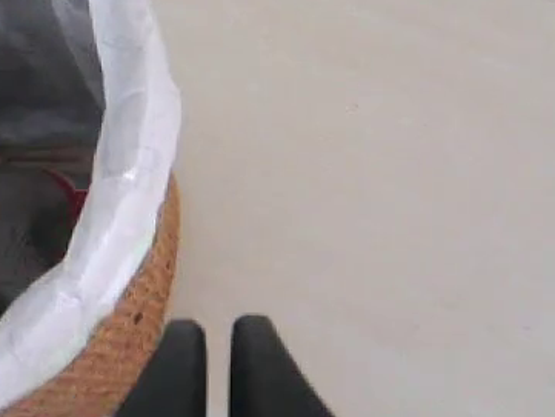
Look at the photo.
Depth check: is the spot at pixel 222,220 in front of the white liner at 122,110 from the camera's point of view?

No.

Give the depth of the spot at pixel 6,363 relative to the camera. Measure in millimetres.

Looks like 214 millimetres.

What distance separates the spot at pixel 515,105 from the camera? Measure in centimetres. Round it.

Its depth is about 50 centimetres.

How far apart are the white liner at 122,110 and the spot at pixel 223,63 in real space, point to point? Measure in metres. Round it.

~0.29 metres

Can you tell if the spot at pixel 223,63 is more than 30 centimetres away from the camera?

Yes.

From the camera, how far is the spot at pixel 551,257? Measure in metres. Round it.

It's about 0.47 metres away.

